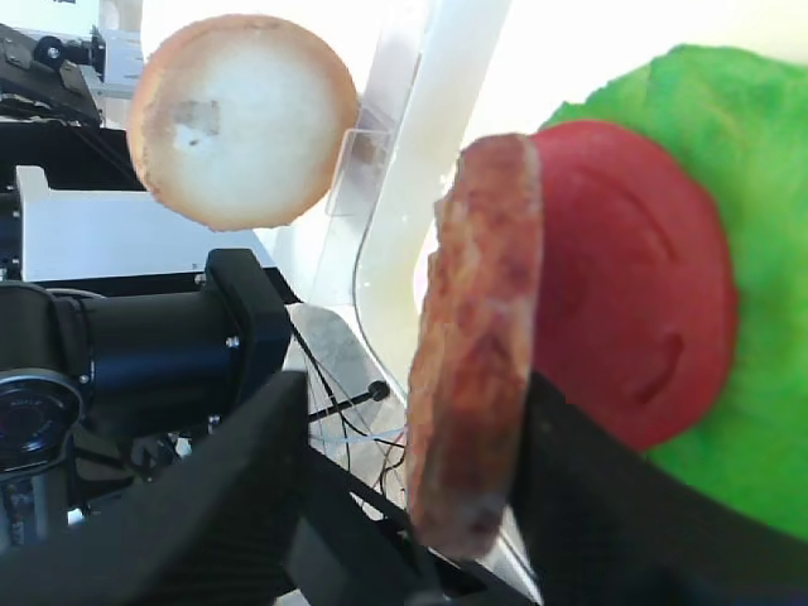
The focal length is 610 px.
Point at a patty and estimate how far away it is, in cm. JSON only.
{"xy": [472, 341], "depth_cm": 10.4}
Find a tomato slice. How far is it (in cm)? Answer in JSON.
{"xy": [633, 283], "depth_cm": 14.2}
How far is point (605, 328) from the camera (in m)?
0.149
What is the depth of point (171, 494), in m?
0.075
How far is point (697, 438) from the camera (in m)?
0.141
